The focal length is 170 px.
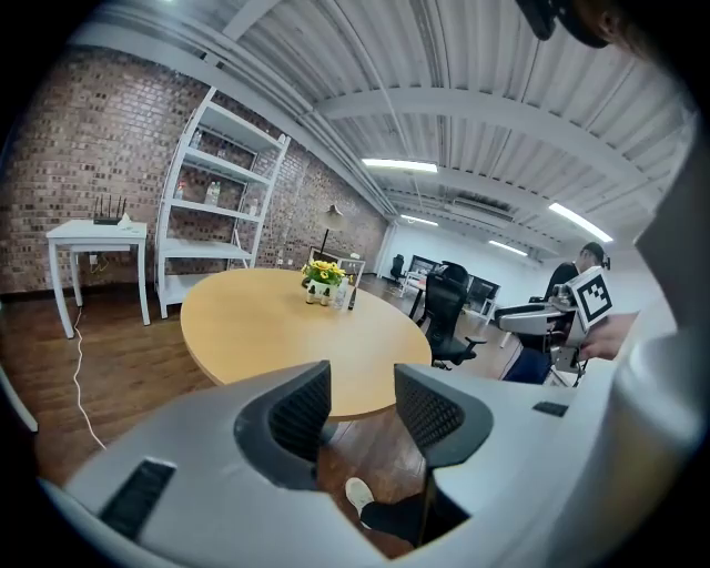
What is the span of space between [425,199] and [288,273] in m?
4.375

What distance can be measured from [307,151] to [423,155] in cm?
206.5

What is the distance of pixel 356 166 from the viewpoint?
120.53 inches

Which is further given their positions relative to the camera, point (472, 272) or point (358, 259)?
point (472, 272)

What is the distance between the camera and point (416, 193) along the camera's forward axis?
4.303m

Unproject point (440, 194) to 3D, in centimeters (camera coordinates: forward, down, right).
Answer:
(381.5, -218.5, 212.9)

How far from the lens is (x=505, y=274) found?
4.387m

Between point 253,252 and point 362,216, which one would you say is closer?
point 253,252

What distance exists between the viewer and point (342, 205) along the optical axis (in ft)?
12.473

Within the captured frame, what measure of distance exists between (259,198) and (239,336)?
242.6 cm

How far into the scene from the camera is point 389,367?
443 millimetres

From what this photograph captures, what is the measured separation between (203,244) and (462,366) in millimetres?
3551

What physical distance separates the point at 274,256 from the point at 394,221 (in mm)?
4178

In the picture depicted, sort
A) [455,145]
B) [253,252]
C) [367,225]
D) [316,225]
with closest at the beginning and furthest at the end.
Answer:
[253,252] → [455,145] → [316,225] → [367,225]

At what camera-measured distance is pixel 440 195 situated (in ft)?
12.735

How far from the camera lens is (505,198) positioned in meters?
2.231

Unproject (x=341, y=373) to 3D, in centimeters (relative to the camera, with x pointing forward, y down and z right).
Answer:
(37.1, 22.7, -4.2)

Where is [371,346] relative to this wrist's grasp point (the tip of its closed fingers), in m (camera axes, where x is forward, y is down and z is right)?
(0.414, 0.168, 0.033)

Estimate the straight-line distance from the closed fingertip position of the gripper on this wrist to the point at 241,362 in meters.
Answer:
0.340

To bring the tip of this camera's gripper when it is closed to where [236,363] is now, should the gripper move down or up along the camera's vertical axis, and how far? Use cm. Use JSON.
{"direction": "down", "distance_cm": 12.4}

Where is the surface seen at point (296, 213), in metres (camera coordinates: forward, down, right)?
(2.775, -1.169, -1.098)

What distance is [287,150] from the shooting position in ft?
6.890

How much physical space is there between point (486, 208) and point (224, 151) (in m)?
4.689

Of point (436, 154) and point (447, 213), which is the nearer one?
point (436, 154)

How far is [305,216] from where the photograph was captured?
2.977 metres

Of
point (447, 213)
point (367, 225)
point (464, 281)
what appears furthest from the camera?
point (367, 225)

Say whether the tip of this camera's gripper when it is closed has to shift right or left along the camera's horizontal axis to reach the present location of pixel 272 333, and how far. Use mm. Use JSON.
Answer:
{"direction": "left", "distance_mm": 249}
